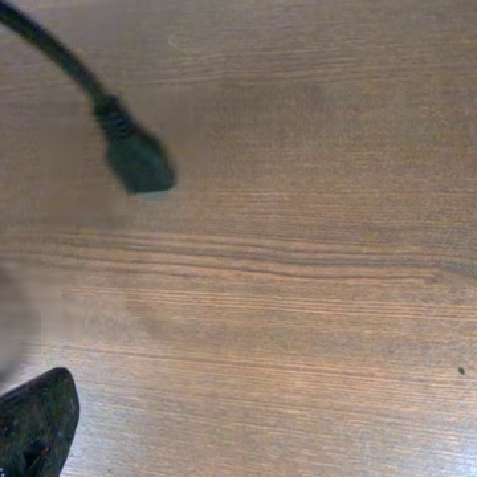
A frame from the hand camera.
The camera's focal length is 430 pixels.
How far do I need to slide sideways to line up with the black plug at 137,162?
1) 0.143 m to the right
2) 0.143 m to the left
2
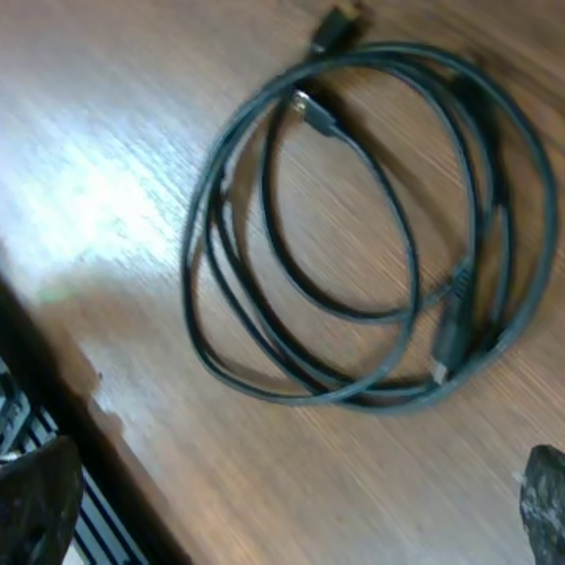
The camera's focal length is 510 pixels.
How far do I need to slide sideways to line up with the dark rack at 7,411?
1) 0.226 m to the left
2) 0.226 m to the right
1
